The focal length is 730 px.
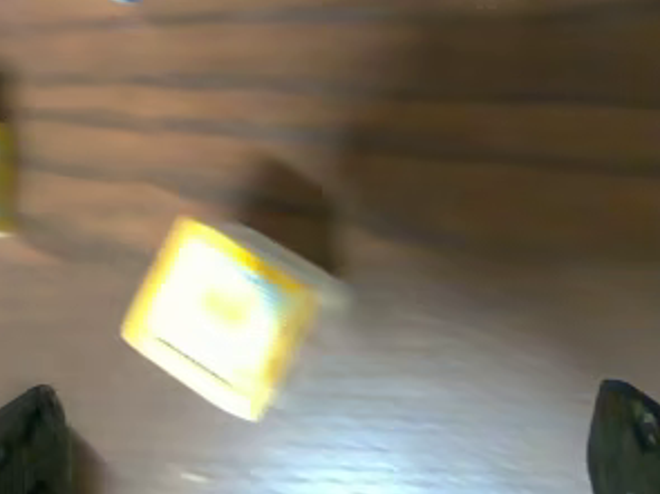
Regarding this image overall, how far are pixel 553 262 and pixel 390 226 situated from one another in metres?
0.037

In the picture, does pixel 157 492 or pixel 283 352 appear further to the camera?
pixel 157 492

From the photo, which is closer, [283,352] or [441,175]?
[283,352]

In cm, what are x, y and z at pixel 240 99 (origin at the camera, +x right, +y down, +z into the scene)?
(-2.2, -3.7, 17.8)

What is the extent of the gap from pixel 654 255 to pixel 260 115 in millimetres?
95

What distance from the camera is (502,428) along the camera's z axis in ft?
0.537

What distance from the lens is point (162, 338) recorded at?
0.149 metres

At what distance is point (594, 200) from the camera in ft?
0.523

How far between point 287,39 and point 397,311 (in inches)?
2.80

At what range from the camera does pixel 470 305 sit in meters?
0.165

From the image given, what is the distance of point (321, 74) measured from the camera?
6.83 inches

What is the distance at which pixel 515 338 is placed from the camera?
16.3 centimetres

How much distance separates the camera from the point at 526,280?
16.3cm

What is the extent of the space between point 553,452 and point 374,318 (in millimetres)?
48

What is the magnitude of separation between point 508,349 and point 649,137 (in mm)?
55

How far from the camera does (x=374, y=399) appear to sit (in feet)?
0.559

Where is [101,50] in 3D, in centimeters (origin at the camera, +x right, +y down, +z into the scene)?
(-6.1, -5.2, 18.7)

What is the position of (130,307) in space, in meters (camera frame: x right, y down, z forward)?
(-0.050, 0.015, 0.185)

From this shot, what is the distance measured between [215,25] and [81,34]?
0.039 m

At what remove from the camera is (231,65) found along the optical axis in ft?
0.587
